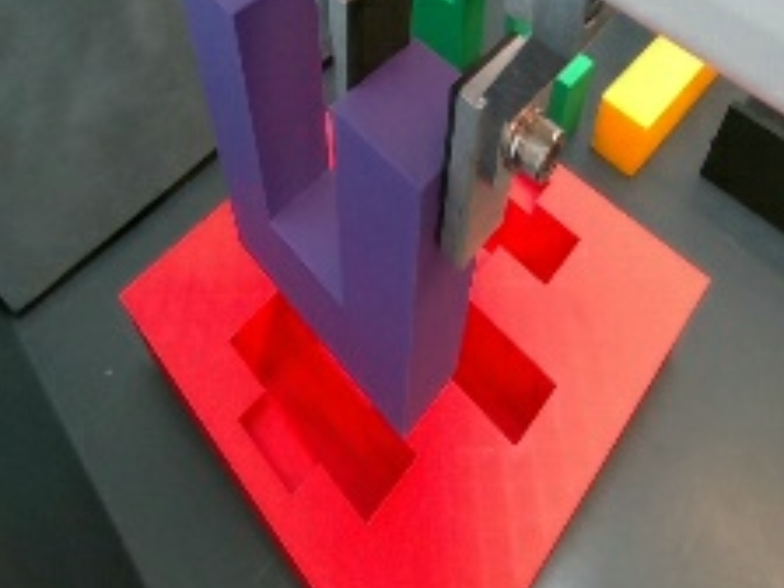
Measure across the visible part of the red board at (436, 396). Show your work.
Actual span ≈ 23.6 cm
Edges: (264, 512), (663, 246)
Span in pixels = sqrt((663 - 264)^2 + (512 - 246)^2) = 480 px
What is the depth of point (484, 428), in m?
0.260
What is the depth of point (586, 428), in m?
0.258
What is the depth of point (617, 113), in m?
0.386
